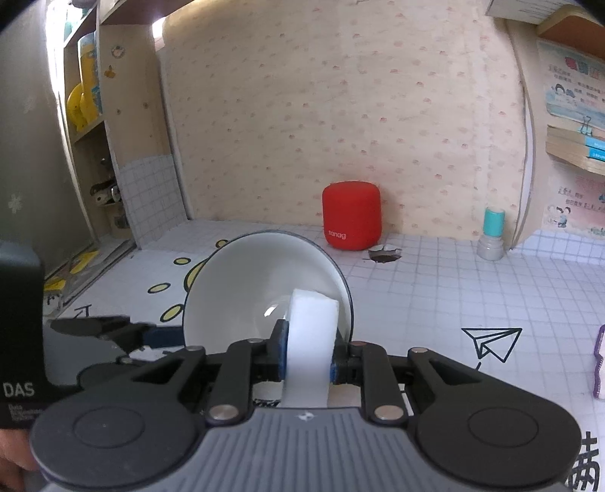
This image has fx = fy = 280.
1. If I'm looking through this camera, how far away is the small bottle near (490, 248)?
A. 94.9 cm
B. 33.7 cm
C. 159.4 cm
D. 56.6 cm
B
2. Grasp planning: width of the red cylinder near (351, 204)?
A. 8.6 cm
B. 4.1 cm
A
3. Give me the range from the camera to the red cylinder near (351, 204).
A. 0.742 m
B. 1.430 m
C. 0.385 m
C
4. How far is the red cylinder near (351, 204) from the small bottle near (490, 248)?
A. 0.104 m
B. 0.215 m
B
